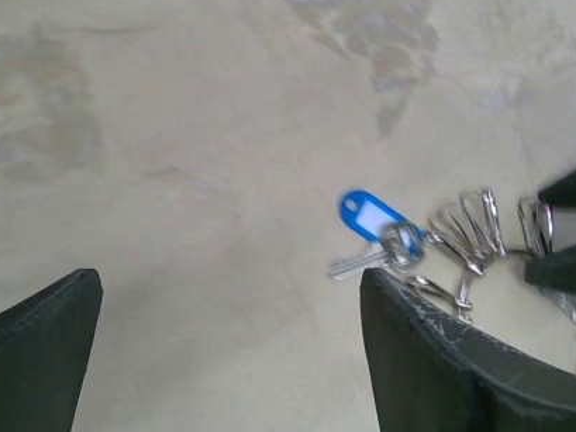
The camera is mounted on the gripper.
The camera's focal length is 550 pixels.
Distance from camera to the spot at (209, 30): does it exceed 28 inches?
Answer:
no
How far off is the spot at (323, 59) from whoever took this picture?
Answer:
12.1 inches
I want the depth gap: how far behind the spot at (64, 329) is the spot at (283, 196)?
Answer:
6.0 inches
